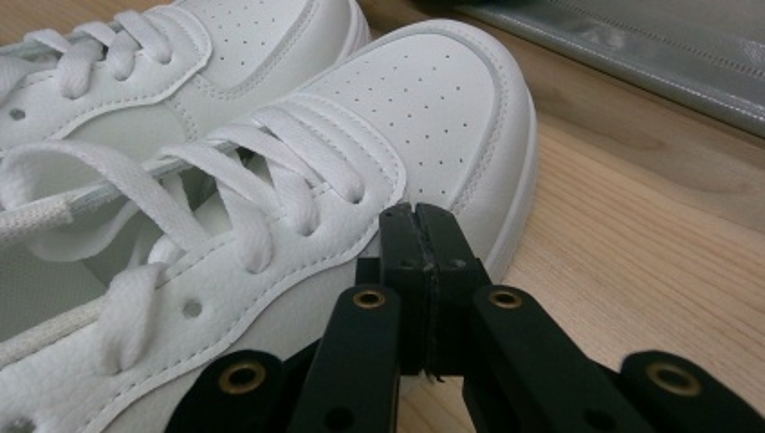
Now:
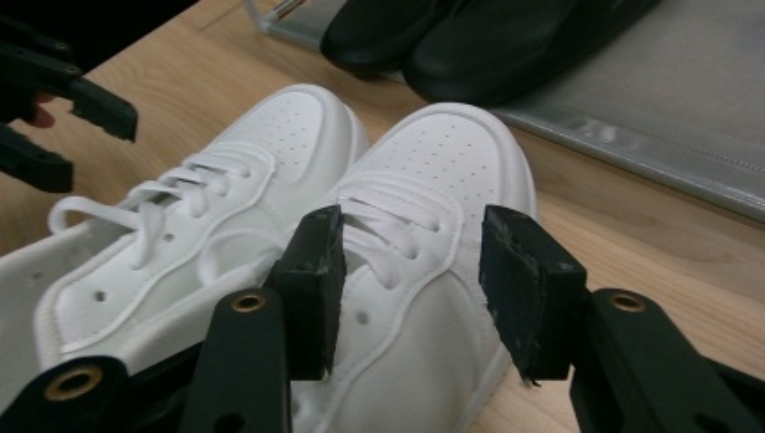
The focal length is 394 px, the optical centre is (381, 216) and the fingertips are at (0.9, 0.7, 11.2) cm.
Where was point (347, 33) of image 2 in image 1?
out of view
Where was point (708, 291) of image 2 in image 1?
[717, 226]
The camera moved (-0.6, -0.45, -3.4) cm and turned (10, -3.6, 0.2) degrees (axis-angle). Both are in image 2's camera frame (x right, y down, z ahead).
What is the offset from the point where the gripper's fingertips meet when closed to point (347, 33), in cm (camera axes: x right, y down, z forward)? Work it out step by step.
Same point in image 1: out of view, so can't triangulate
Depth ≈ 29.8 cm
Right of the camera = (x − centre x) × depth / focal length = (347 − 381) × 29.8 / 394 = -2.6 cm
Down from the camera = (y − centre y) × depth / focal length = (33 − 216) × 29.8 / 394 = -13.8 cm
From the fingertips = (right, down, depth) − fingertips = (-2.6, -13.8, 29.8) − (0.9, 0.7, 11.2) = (-3.5, -14.5, 18.6) cm
Would closing now pinch that exact spot? no
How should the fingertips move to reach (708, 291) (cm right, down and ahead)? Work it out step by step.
Same point in image 1: (717, 226)
Lens distortion: small
With the camera's turn undone = (717, 226) rotated by (-10, 3.6, -0.2) degrees = (770, 297)
Disparity in x = 770 − 708 = 62 px
Pixels from centre = 770 − 381 = 389 px
Depth = (focal length × move right − pixels from centre × move ahead) / disparity = (394 × (-0.6) − 389 × (-3.4)) / 62 = (-236.4 − (-1322.6)) / 62 = 1086.2 / 62 = 17.5 cm
Right of the camera ≈ 14.7 cm
Down from the camera ≈ 3.4 cm
From the fingertips = (right, down, depth) − fingertips = (14.7, 3.4, 17.5) − (0.9, 0.7, 11.2) = (13.8, 2.7, 6.3) cm
Would closing now pinch that exact spot? no
